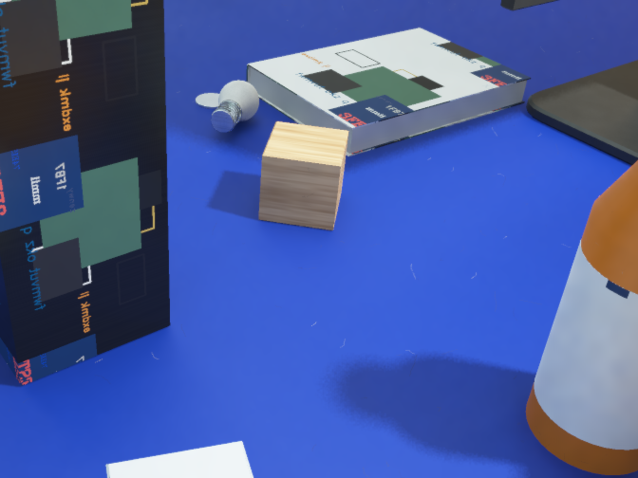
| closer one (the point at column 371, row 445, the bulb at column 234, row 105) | point at column 371, row 445 |
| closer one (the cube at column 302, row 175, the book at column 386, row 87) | cube |
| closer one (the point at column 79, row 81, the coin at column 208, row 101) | point at column 79, row 81 |
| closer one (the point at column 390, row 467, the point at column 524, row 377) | point at column 390, row 467 |
